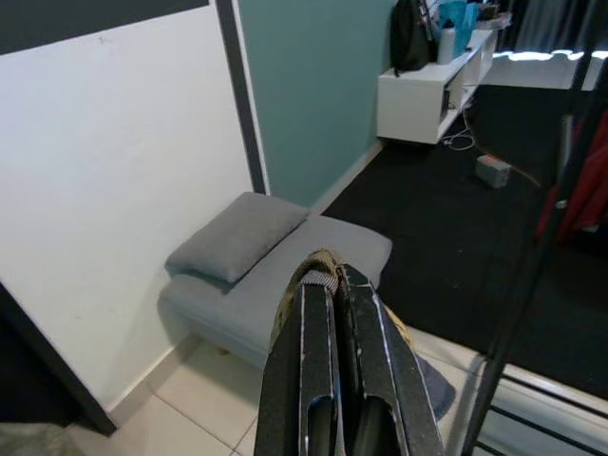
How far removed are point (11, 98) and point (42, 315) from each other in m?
0.480

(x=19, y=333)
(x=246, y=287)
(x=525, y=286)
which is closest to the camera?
(x=525, y=286)

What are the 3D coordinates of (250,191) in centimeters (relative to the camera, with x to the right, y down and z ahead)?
(-20.1, -12.3, 139.7)

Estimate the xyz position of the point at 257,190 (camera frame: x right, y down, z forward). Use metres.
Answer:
(-0.178, -0.130, 1.435)

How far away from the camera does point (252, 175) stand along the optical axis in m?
1.387

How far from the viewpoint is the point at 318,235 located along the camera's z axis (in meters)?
1.245

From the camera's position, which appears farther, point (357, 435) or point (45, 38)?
point (45, 38)

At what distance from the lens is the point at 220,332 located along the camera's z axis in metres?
1.020

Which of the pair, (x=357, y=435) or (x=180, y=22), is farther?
(x=180, y=22)

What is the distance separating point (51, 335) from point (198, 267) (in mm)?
375

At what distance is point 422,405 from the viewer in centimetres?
6.7

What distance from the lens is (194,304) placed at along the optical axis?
106.4 centimetres

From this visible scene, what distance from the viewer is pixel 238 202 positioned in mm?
1291

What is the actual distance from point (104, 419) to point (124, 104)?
0.860m

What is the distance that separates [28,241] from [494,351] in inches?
50.28

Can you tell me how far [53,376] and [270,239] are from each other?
25.81 inches

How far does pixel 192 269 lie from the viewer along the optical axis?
3.610ft

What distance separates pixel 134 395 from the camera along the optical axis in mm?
1142

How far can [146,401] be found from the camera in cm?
118.4

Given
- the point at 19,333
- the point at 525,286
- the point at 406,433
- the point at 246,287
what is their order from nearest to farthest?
the point at 406,433
the point at 525,286
the point at 19,333
the point at 246,287

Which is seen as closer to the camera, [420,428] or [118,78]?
[420,428]

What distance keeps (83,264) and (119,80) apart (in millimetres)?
454

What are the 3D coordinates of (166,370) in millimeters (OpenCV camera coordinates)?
(-447, 466, 1228)
